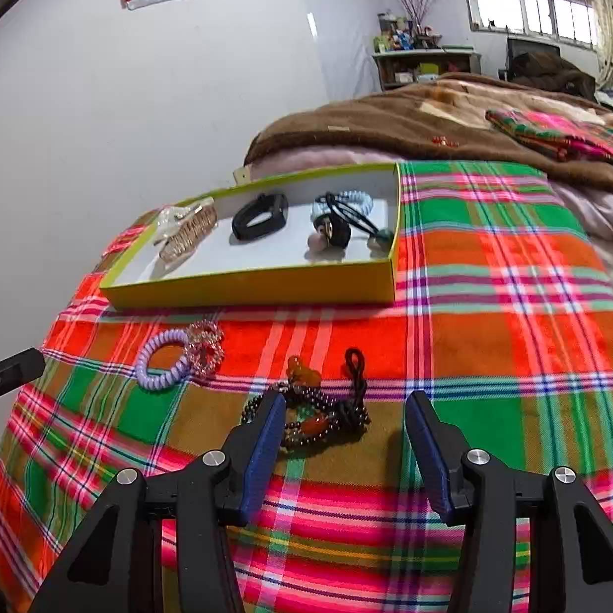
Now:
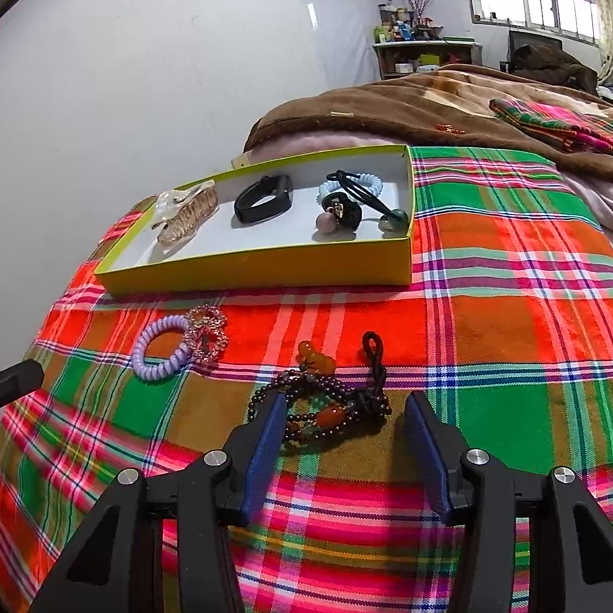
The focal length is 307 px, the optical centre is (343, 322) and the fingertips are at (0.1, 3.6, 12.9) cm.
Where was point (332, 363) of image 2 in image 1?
[317, 377]
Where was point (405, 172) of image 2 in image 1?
[394, 190]
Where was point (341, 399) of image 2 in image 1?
[324, 410]
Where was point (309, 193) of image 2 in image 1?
[304, 211]
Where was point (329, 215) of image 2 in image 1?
[319, 235]
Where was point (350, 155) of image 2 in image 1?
[343, 173]
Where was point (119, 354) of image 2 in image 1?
[123, 365]
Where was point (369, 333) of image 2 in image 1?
[351, 348]
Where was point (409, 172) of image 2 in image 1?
[397, 190]
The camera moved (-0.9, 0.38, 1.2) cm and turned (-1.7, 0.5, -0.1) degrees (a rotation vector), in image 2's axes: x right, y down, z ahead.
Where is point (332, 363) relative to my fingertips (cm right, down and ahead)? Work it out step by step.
Match in image 1: (317, 377)
Lens distortion: small
Corrected for the turn = (317, 377) rotated by (1.7, -0.5, 0.1) degrees = (314, 368)
Parallax in x = 314 - 332 = -18 px
Pixels from centre = 314 - 343 = -29 px
Depth = (focal length * move right - pixels from centre * move ahead) / parallax = (307 * (-0.9) - (-29) * 1.2) / (-18) = (-276.3 - (-34.8)) / (-18) = -241.5 / (-18) = 13.4 cm
Right of the camera = (x - centre x) * depth / focal length = (332 - 343) * 13.4 / 307 = -0.5 cm
Down from the camera = (y - centre y) * depth / focal length = (363 - 322) * 13.4 / 307 = 1.8 cm
From the fingertips = (right, down, depth) - fingertips = (-0.5, 1.8, 13.4) - (0.1, 3.6, 12.9) = (-0.6, -1.8, 0.5) cm
Is that point where the fingertips would close? maybe
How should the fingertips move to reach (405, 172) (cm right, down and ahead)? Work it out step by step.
Match in image 1: (394, 190)
Lens distortion: too large to triangulate
Depth by eye ~ 24.6 cm
Right of the camera ~ 5.5 cm
Down from the camera ~ -13.4 cm
From the fingertips = (right, down, depth) - fingertips = (5.5, -13.4, 24.6) - (0.1, 3.6, 12.9) = (5.4, -17.0, 11.7) cm
Is that point where the fingertips would close? no
